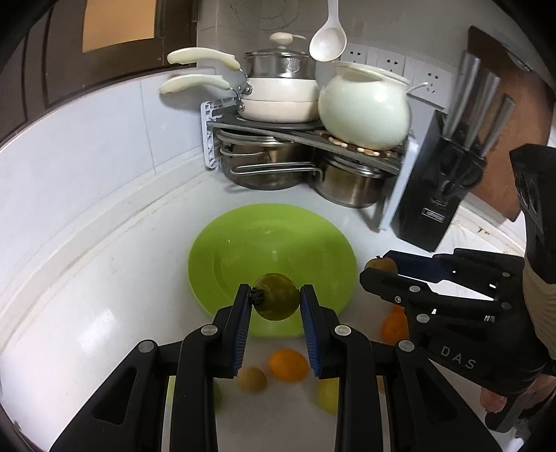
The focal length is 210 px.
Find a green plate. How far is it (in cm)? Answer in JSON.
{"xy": [253, 240], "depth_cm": 31.1}
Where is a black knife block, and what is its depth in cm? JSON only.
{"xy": [444, 171], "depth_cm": 22.8}
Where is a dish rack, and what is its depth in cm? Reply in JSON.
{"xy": [400, 165], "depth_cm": 26.5}
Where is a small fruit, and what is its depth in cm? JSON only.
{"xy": [288, 364], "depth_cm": 16.8}
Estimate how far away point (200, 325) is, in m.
0.216
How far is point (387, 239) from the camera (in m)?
0.337
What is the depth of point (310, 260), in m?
0.289
